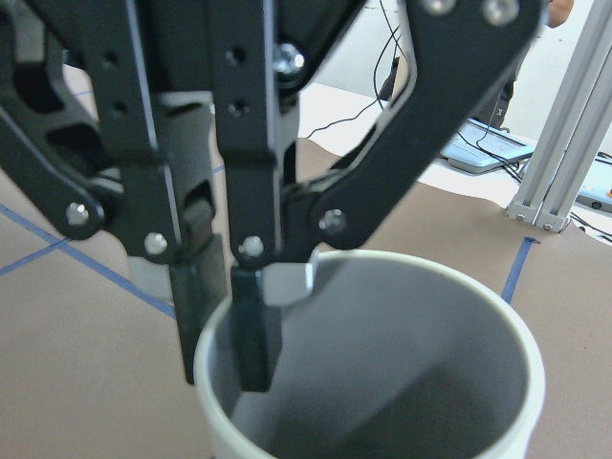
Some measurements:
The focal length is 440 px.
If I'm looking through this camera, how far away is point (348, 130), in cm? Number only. 107.7
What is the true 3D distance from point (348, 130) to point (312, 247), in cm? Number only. 100.8
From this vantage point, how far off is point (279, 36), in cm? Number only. 8.6
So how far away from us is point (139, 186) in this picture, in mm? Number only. 100
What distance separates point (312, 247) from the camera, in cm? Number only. 10.4
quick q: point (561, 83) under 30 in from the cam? Yes.
